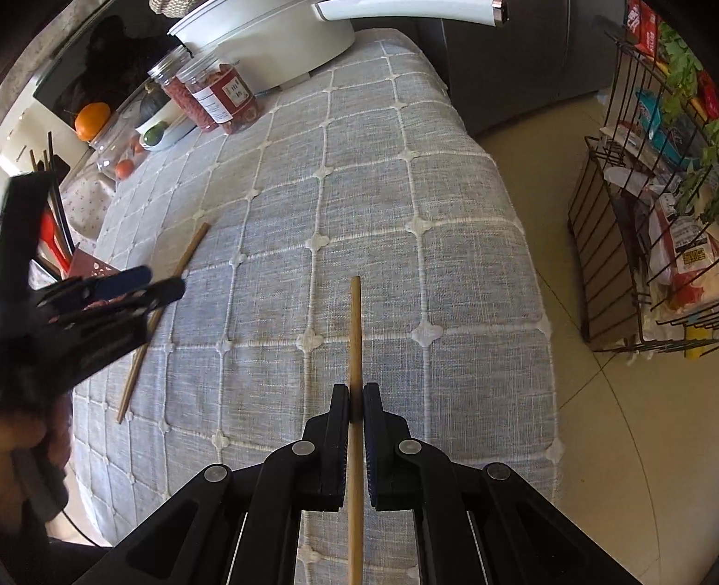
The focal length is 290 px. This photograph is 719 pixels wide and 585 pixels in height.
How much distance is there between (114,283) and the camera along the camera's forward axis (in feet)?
0.526

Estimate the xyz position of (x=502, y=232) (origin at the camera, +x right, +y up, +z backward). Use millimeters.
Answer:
(89, 39, -160)

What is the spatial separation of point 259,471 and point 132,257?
1.163 feet

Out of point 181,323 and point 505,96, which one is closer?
point 181,323

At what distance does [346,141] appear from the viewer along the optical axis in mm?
228

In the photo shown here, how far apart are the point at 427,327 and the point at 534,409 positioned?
7.5cm

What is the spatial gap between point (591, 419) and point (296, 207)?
0.534 m

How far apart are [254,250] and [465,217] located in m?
0.157

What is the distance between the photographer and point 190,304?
0.218 meters

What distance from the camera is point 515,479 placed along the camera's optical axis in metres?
0.057

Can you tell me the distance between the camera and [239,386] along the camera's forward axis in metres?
0.176

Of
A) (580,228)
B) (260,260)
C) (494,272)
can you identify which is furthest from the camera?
(580,228)

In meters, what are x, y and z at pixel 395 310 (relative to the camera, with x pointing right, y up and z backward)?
(0.021, -0.010, -0.163)

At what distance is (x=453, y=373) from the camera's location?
13.9 cm

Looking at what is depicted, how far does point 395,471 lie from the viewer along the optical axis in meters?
0.069

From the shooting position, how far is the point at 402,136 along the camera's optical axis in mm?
212

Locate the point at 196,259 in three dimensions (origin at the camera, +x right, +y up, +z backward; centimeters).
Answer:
(-15.1, 3.4, -23.5)

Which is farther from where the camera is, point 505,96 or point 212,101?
point 505,96

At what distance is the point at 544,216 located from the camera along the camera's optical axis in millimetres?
461

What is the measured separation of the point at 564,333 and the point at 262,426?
0.470 metres

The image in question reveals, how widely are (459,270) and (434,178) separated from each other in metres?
0.074

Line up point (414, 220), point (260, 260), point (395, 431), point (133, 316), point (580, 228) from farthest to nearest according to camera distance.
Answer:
point (580, 228), point (260, 260), point (414, 220), point (133, 316), point (395, 431)

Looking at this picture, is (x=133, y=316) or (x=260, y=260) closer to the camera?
(x=133, y=316)
